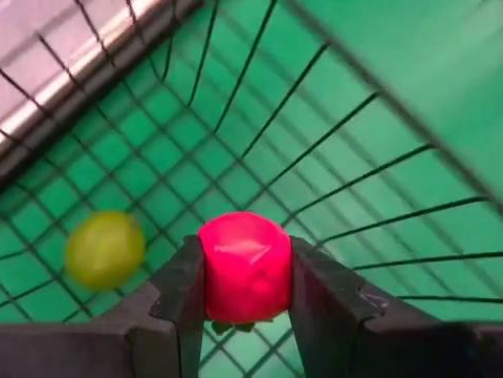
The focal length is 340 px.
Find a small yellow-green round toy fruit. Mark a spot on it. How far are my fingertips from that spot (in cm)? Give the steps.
Where the fingertips would meet: pixel (246, 251), depth ≈ 11.0 cm
Small yellow-green round toy fruit: pixel (104, 249), depth ≈ 20.0 cm
Ahead = object depth − fingertip depth = 20.0 − 11.0 = 9.0 cm
Right of the fingertips ≈ -7.5 cm
Down from the fingertips ≈ 1.5 cm
Total distance = √(ahead² + right² + down²) = √(9.0² + (-7.5)² + 1.5²) = 11.8 cm
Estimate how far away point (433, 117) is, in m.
0.258
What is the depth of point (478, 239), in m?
0.246
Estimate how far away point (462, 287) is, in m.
0.242
